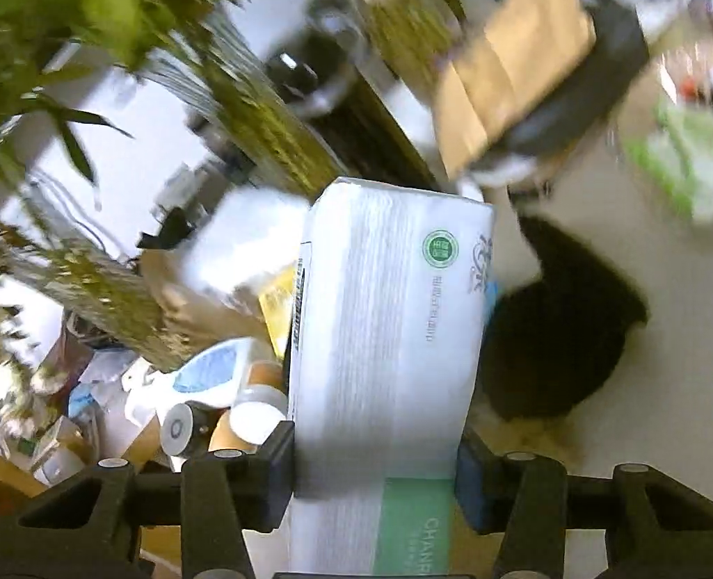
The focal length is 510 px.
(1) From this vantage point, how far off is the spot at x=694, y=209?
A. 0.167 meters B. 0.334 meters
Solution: B
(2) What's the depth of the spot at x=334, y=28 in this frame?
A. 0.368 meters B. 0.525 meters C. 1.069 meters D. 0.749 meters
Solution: A
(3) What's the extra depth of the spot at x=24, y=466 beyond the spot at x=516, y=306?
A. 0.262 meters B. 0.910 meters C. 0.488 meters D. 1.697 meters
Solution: C
